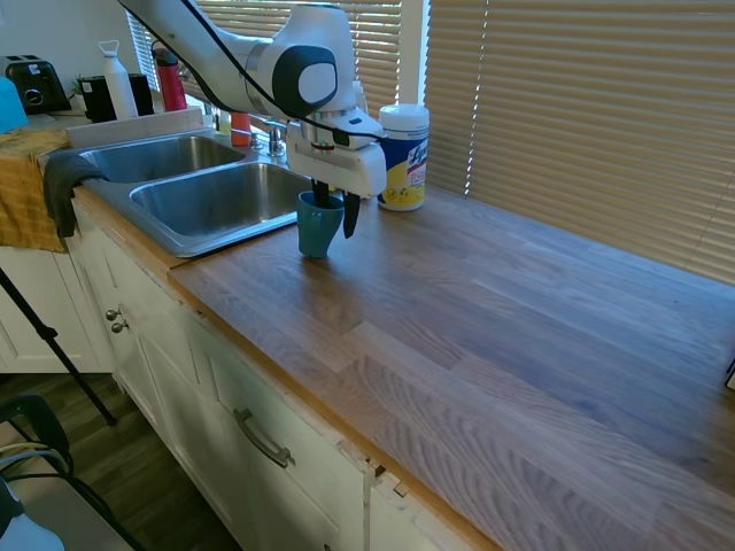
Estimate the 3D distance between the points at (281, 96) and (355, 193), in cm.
20.8
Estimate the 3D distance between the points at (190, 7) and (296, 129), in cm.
23.5
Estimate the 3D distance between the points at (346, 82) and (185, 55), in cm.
20.7
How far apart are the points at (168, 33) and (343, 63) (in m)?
0.22
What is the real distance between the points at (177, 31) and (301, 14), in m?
0.15
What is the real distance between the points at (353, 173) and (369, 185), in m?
0.04
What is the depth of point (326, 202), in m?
0.78
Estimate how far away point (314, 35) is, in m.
0.56
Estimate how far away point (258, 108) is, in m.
0.58
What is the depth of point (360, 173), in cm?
66.8
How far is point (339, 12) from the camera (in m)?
0.58
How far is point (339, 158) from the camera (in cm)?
68.9
